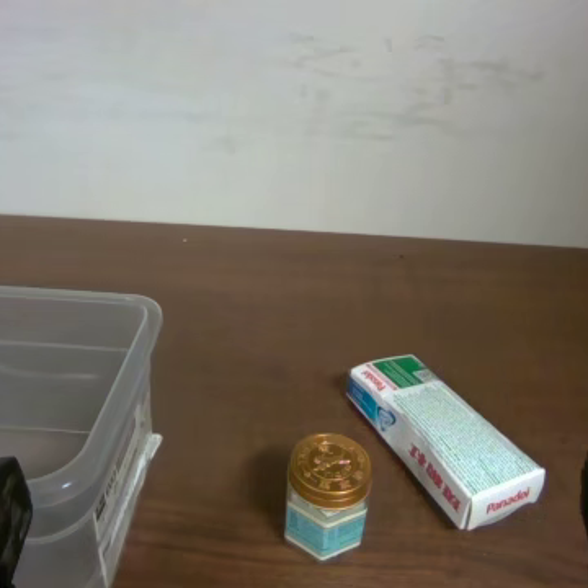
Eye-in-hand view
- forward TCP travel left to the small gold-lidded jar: 12 cm
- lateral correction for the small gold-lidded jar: right
